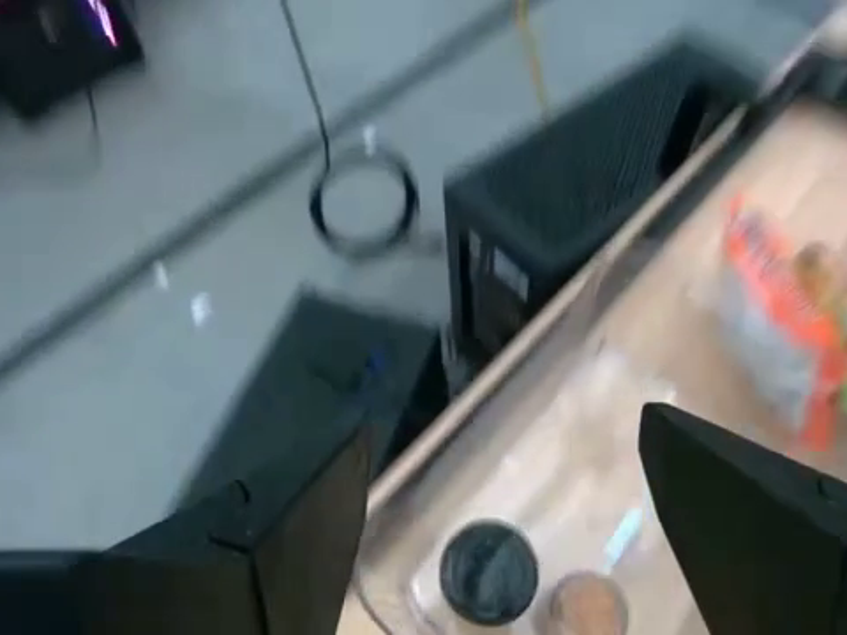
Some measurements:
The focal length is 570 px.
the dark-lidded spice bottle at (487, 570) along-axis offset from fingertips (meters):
0.101
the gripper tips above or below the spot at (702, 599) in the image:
above
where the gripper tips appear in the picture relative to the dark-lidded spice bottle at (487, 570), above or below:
above
